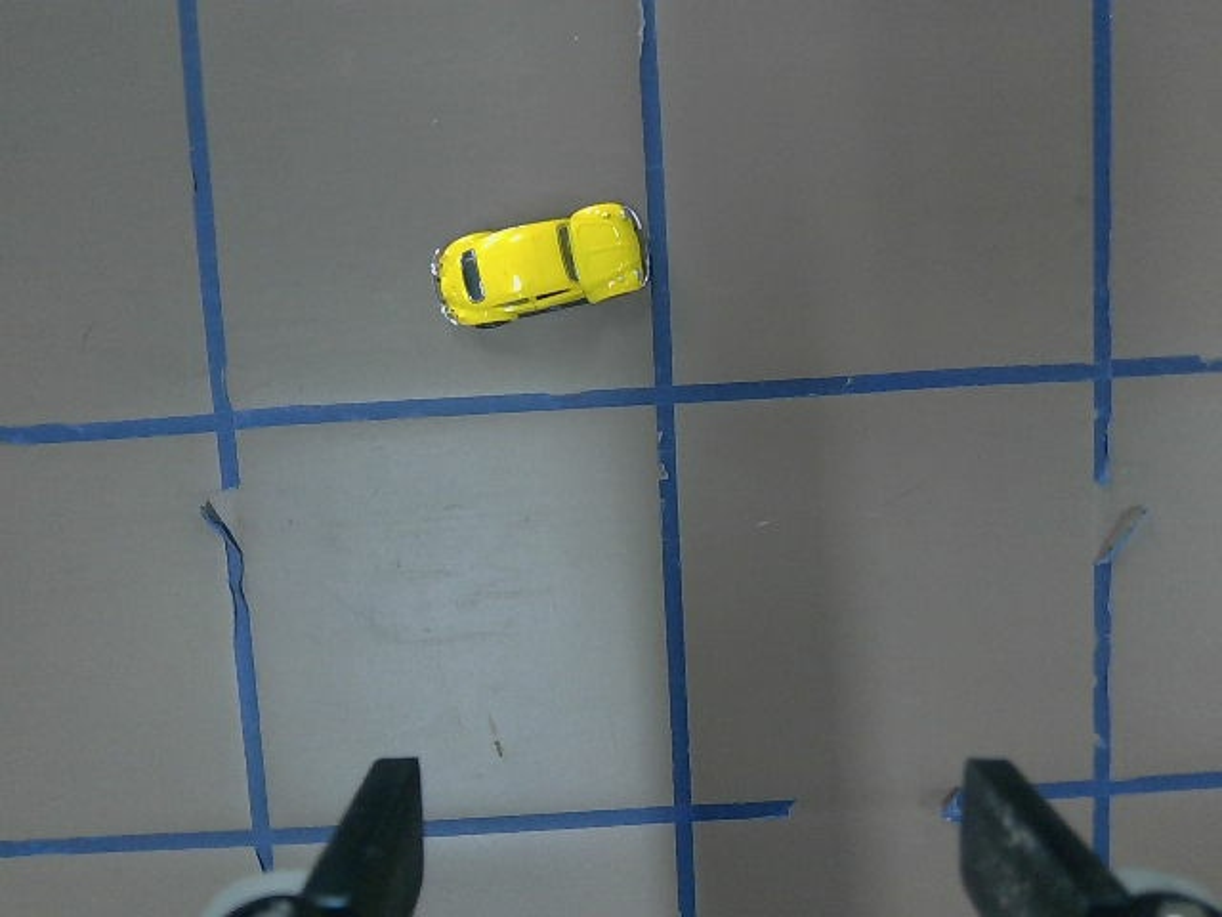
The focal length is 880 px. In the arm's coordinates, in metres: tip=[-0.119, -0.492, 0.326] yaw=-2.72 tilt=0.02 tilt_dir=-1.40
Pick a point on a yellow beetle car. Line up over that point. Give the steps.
Yellow beetle car: pixel (493, 277)
Spot straight below the gripper: (635, 515)
Gap right in the image ≈ -0.072 m
Gap up in the image ≈ 0.128 m
Image right, in the arm's axes = (cos(yaw), sin(yaw)) = (cos(-2.72), sin(-2.72)) = (-0.912, -0.409)
Image up, in the arm's axes = (-sin(yaw), cos(yaw)) = (0.409, -0.912)
Move = gap right * image right + gap up * image up = -0.072 * (-0.912, -0.409) + 0.128 * (0.409, -0.912) = (0.118, -0.087) m
New position = tip + move = (-0.119, -0.492) + (0.118, -0.087) = (-0.001, -0.579) m
Distance to move = sqrt(0.118^2 + (-0.087)^2) = 0.147 m
Lined up before moving (within 0.02 m)? 0.147 >= 0.02, so no
